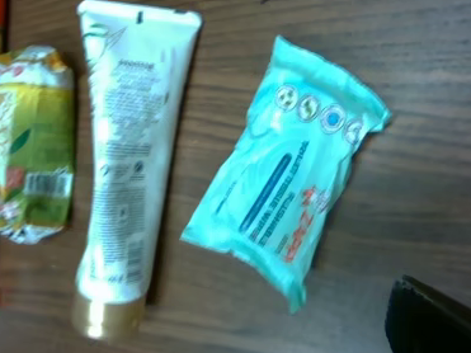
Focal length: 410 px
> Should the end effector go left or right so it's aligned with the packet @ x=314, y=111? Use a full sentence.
To center on the packet @ x=314, y=111, the arm must translate right.
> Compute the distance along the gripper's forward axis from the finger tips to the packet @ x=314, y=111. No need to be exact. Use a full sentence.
Along where the gripper points, the separation between its tips and the packet @ x=314, y=111 is 0.13 m.
